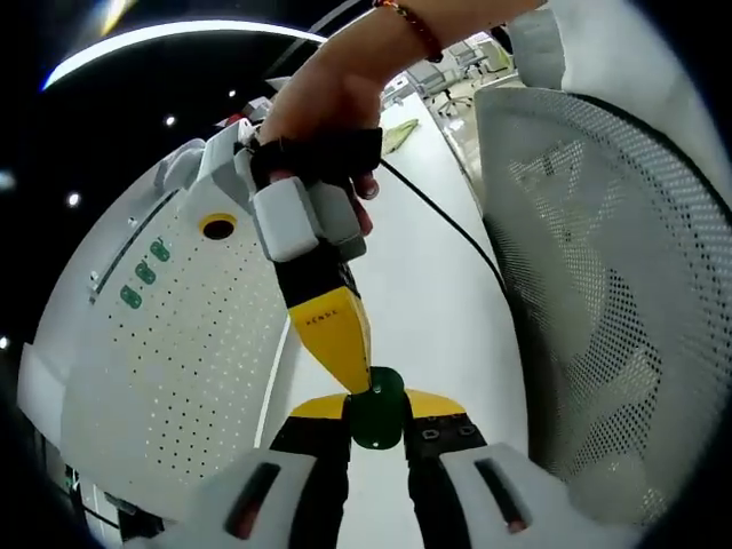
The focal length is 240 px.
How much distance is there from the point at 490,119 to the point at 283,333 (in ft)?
1.695

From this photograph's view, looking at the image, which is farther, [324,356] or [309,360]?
[309,360]

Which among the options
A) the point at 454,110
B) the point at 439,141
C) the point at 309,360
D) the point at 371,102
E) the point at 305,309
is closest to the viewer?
the point at 305,309

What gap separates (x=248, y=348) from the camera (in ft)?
1.340

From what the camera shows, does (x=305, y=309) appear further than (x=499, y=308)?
No

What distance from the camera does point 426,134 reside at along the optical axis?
2.160 feet

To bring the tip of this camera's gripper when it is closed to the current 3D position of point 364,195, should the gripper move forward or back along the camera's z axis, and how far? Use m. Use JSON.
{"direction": "forward", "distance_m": 0.021}

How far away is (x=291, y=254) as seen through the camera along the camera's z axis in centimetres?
8.8

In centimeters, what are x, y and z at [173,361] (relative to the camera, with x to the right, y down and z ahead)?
(-32.3, 13.4, 27.8)

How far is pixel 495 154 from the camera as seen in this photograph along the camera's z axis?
21.5 cm

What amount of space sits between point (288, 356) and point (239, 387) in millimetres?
117

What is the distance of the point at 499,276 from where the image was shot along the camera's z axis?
9.75 inches

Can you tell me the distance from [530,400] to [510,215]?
0.188m

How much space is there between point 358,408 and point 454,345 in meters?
0.169

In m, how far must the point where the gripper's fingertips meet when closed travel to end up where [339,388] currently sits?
0.212

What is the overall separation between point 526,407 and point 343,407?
170 millimetres

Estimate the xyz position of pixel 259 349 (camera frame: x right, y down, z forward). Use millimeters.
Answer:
(-221, 136, 425)

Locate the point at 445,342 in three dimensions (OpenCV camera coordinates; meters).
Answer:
(0.080, 0.068, 0.249)

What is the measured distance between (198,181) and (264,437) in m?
0.428

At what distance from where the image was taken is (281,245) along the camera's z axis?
8.7 centimetres

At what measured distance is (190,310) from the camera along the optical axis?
13.21 inches

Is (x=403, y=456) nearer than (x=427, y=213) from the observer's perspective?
Yes

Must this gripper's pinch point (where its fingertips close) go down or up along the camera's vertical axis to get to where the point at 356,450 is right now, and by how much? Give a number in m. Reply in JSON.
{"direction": "down", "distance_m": 0.148}

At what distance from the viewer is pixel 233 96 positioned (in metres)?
2.949

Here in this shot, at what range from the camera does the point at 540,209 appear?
161 millimetres

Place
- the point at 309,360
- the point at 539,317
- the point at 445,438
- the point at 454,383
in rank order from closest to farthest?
the point at 445,438
the point at 539,317
the point at 454,383
the point at 309,360

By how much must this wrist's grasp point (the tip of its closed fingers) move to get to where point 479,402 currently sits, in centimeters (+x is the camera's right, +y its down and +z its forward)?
(10.2, 6.2, 6.2)
